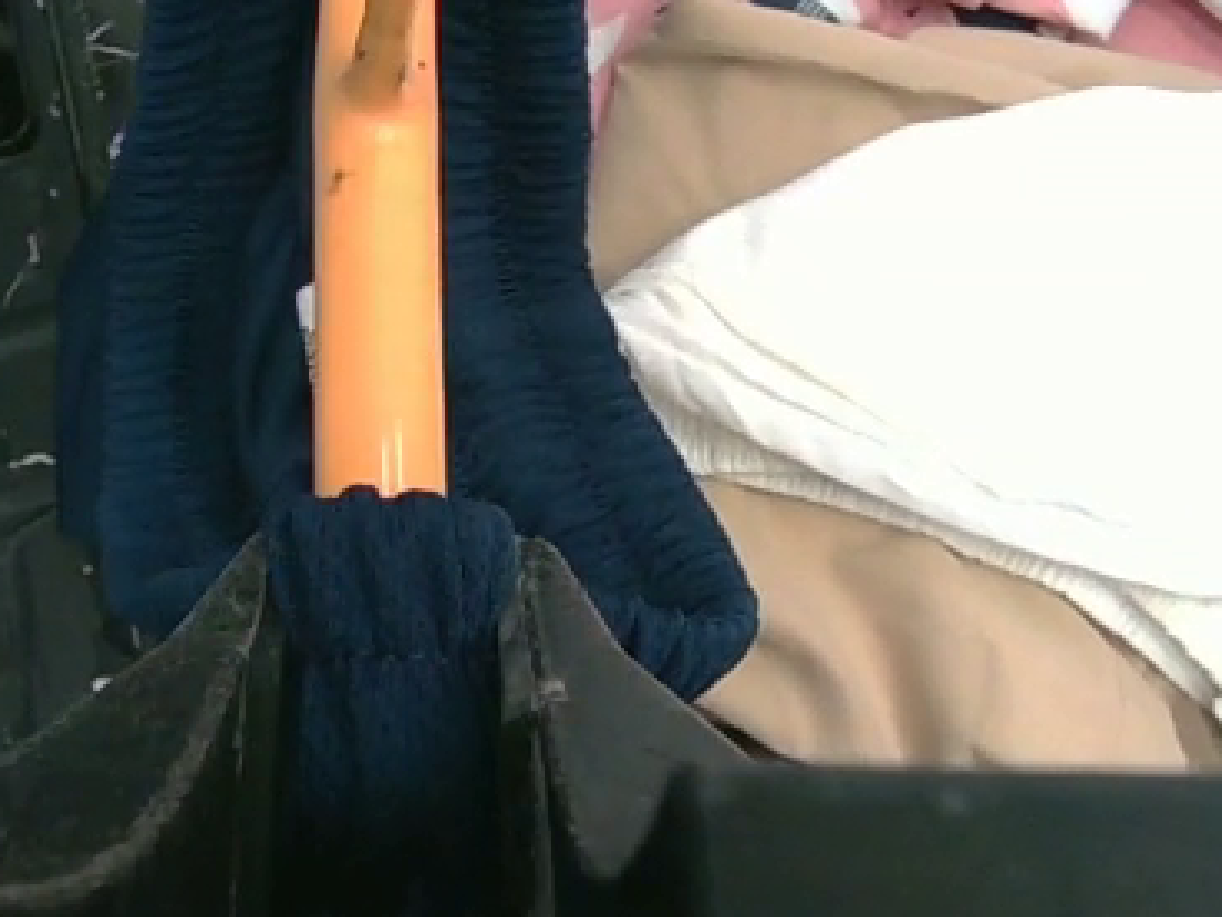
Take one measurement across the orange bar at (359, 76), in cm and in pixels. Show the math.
Actual size ~ 1.1 cm
Edges: (317, 76), (433, 76)
Size in the image = 433 - 317 = 116 px
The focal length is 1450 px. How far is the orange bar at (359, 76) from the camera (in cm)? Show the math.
Depth = focal length * actual size / size in the image = 1450 * 1.1 / 116 = 13.8 cm
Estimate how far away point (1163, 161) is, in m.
0.418
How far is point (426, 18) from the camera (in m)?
0.139
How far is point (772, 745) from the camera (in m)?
0.403
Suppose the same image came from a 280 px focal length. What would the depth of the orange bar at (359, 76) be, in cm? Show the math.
Depth = focal length * actual size / size in the image = 280 * 1.1 / 116 = 2.7 cm
